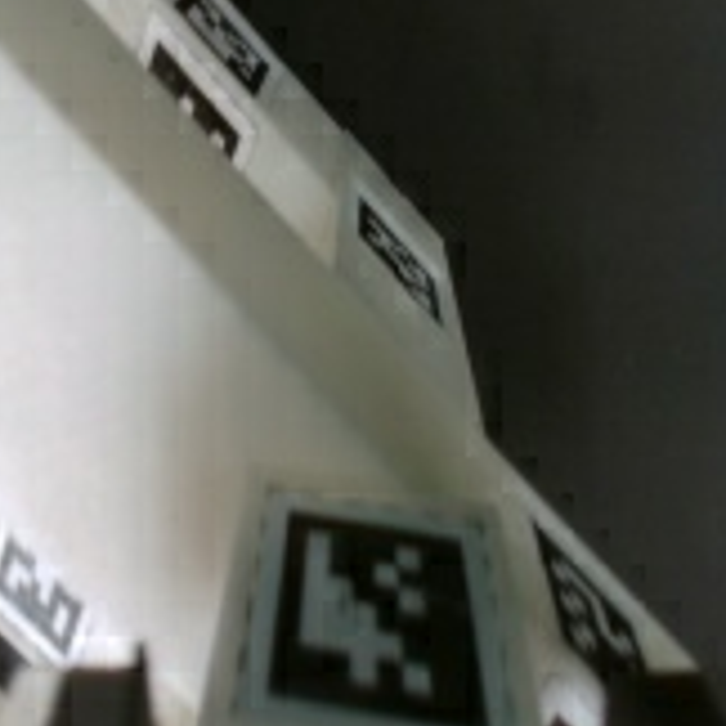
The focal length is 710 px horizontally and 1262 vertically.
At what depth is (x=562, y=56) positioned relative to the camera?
0.567 feet

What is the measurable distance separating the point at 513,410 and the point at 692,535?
0.053 m

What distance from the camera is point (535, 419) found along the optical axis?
190 millimetres

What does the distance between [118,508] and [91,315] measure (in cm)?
1.6

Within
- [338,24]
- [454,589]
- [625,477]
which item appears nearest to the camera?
[454,589]

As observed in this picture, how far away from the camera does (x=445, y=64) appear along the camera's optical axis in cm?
17.3

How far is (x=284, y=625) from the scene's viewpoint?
0.078 meters

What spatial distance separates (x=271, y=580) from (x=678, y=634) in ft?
0.519

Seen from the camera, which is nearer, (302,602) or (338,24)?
(302,602)

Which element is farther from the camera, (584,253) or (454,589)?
(584,253)

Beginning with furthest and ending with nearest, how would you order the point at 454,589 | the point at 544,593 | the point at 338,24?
the point at 338,24
the point at 544,593
the point at 454,589

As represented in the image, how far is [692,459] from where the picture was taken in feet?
0.631

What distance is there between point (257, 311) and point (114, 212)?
0.067ft

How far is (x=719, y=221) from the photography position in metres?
0.181

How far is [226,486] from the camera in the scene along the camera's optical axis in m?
0.100

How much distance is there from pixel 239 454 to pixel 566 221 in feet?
0.361

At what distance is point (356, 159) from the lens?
0.172 meters

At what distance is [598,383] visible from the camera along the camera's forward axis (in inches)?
7.42

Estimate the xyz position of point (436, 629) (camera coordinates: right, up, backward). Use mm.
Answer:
(8, -17, -79)

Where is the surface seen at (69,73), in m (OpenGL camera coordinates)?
(-0.041, 0.023, -0.097)

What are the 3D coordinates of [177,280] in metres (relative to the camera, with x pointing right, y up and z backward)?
(-0.025, 0.006, -0.095)

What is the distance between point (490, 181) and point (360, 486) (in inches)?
3.60

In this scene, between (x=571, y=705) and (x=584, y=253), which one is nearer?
(x=571, y=705)
